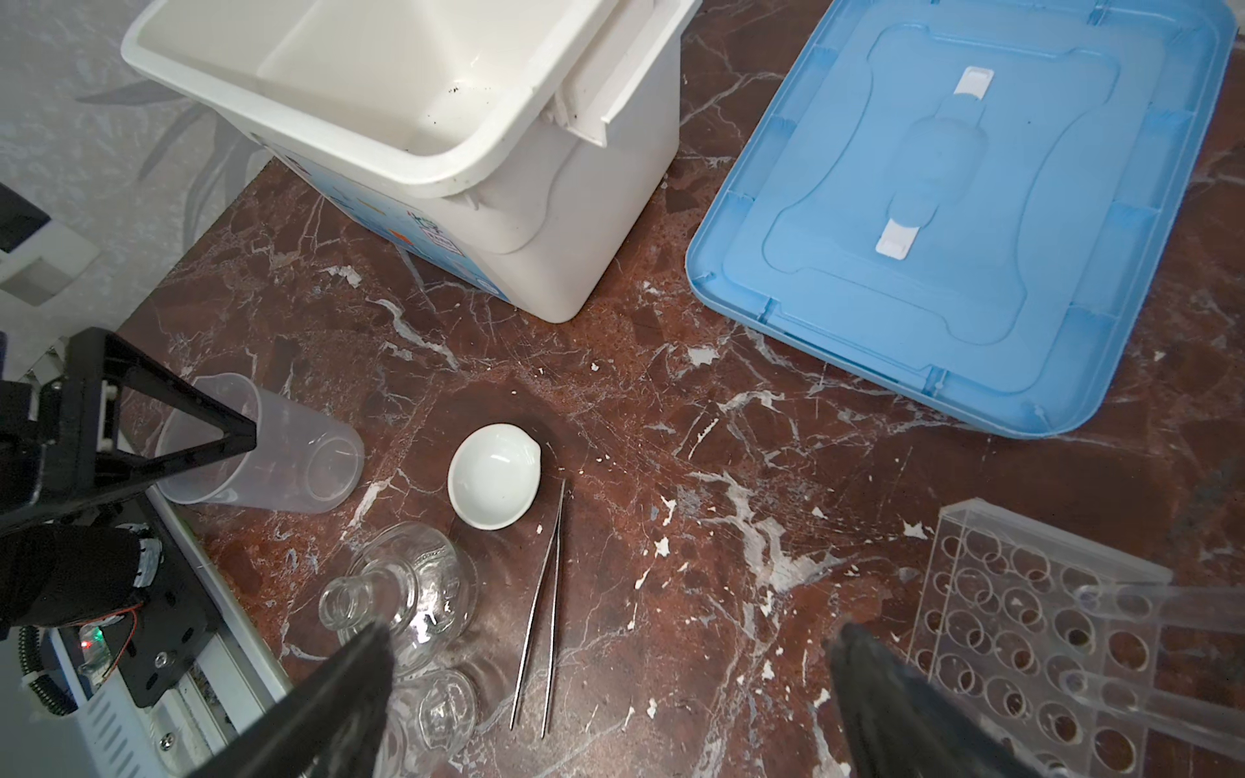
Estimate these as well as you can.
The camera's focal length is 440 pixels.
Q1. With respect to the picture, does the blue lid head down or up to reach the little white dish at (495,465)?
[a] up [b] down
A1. b

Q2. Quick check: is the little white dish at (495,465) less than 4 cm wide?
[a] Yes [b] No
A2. b

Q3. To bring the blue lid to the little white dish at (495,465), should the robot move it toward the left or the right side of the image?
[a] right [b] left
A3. b

